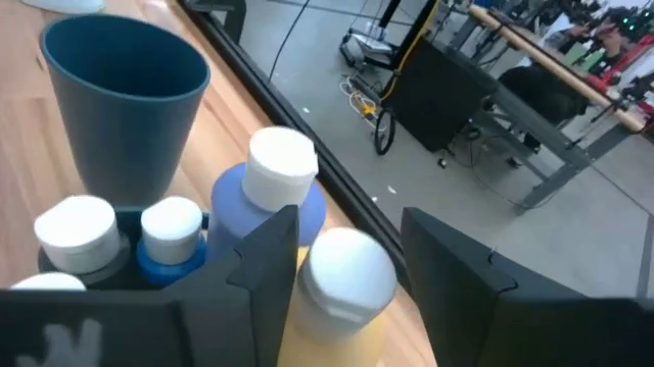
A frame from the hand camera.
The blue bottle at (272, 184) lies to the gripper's left.
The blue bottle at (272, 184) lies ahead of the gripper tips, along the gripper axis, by 0.7 inches.
